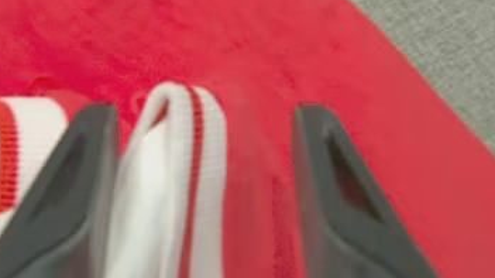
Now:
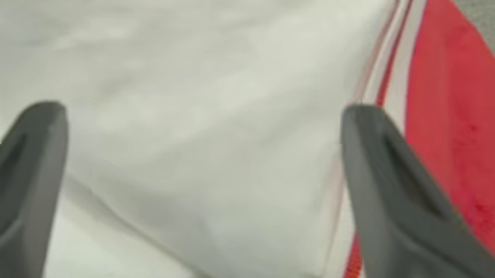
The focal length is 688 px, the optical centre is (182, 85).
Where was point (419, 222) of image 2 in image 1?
on the gripper
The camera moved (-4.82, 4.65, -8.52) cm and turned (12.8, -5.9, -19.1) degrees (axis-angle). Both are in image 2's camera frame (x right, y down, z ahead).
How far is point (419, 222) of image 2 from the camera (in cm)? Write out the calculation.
Match in image 1: it moves with the camera, so can't triangulate
Estimated depth ≈ 7.8 cm
